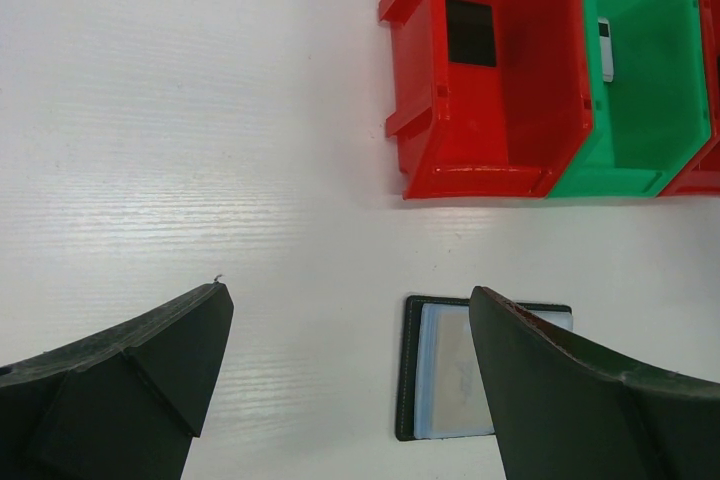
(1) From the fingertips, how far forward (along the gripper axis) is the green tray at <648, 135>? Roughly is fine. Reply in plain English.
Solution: The approach-axis offset between the TCP and the green tray at <648, 135> is 23 centimeters.
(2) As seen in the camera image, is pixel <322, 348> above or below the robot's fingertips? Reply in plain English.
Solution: Pixel <322, 348> appears below the robot's fingertips in the camera image.
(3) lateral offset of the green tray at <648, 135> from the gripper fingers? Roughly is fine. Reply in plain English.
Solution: The sideways correction needed to align the end effector with the green tray at <648, 135> is 25 centimeters right.
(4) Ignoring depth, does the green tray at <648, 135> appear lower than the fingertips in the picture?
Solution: No.
